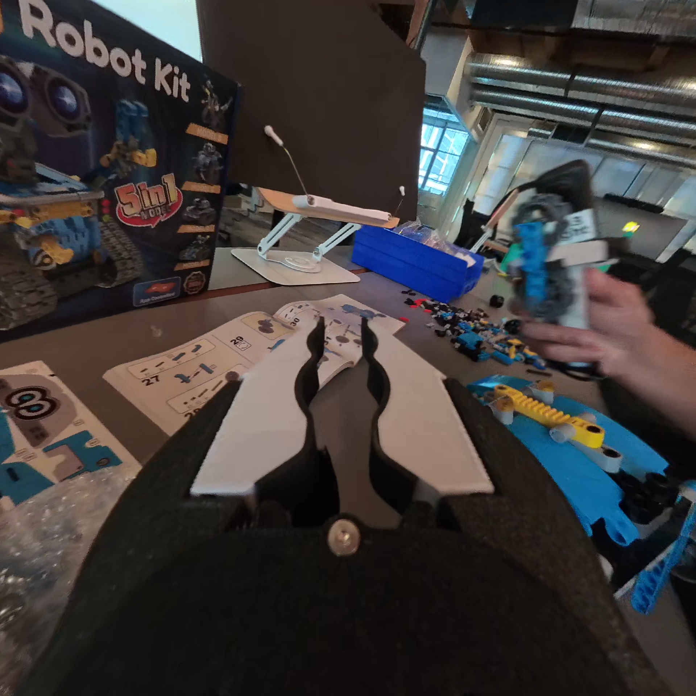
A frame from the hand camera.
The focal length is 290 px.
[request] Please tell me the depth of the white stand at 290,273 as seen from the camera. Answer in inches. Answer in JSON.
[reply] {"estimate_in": 20.7}
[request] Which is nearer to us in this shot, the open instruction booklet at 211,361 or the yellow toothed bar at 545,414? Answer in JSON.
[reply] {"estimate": "yellow toothed bar"}
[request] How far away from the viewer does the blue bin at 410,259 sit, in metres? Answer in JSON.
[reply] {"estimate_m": 0.655}
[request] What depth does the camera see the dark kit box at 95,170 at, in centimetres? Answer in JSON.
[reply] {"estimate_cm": 21.3}
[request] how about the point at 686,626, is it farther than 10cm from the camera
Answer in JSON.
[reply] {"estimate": true}
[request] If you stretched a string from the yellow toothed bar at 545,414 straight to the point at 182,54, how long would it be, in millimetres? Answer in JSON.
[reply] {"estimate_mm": 350}
